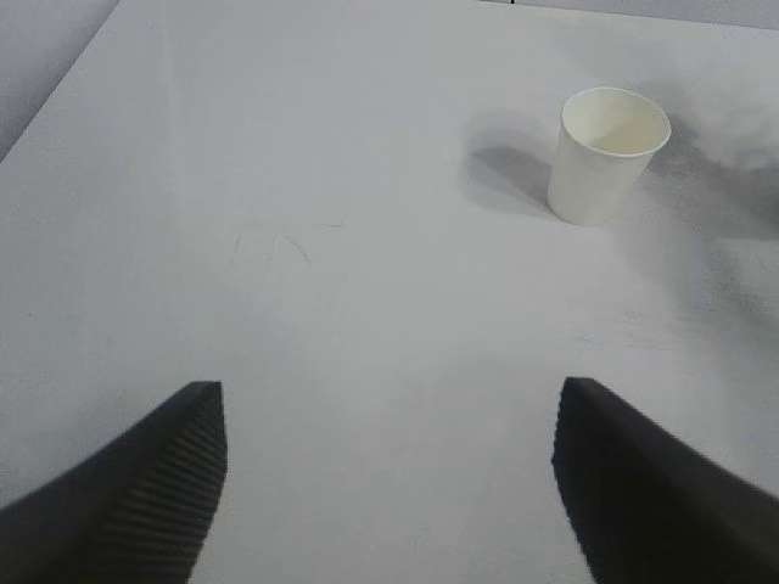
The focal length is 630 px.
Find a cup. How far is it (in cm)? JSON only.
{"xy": [615, 128], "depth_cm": 46.5}
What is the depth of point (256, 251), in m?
0.456
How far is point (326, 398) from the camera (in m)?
0.390
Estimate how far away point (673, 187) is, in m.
0.502
